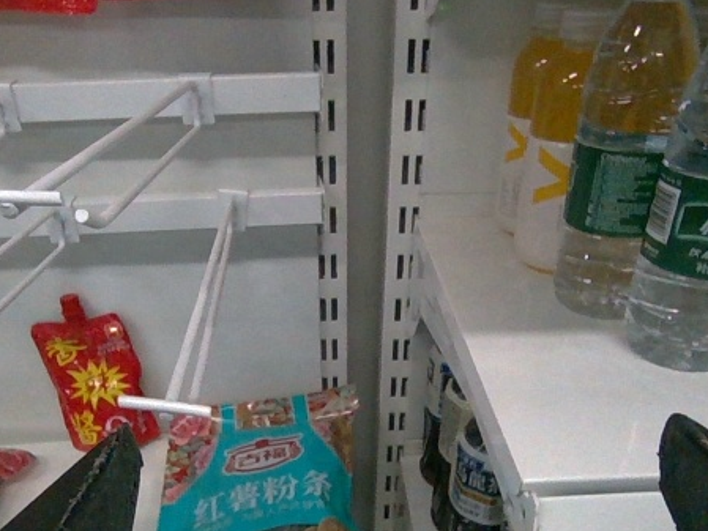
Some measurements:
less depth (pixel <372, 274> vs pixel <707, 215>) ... Pixel <707, 215>
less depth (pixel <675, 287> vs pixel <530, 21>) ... Pixel <675, 287>
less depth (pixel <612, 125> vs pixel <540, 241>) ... Pixel <612, 125>
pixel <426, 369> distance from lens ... 0.686 metres
